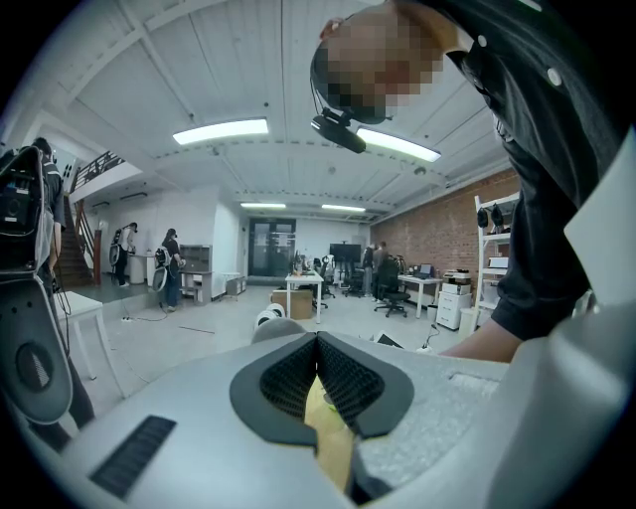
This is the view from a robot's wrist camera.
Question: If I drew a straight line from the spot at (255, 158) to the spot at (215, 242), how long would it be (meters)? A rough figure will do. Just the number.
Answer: 2.1

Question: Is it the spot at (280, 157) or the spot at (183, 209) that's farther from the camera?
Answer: spot at (183, 209)

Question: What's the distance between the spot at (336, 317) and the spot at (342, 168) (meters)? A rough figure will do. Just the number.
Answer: 2.9

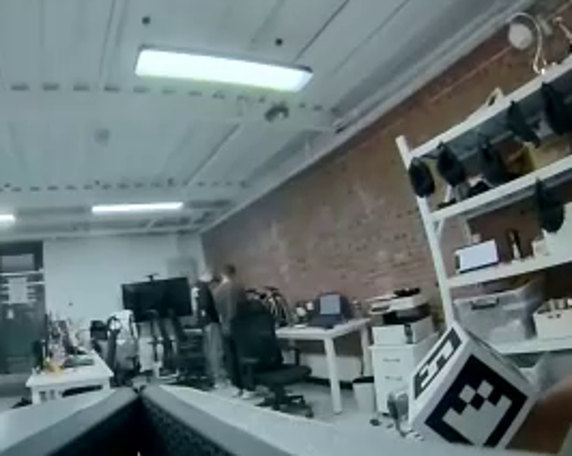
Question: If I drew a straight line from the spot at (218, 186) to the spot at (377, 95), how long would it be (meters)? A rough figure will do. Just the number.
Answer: 2.6

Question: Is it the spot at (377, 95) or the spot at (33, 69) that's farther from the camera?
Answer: spot at (377, 95)

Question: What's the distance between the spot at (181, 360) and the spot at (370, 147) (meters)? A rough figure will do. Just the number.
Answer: 3.5

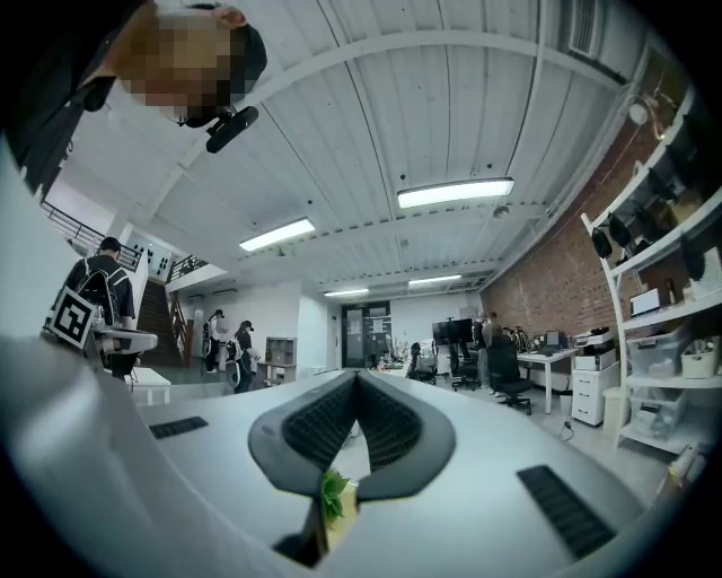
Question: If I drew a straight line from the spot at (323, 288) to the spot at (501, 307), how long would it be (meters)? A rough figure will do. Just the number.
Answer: 4.8

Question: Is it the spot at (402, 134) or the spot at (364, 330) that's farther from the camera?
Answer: spot at (364, 330)

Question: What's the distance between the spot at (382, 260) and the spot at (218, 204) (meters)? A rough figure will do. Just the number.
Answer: 3.1

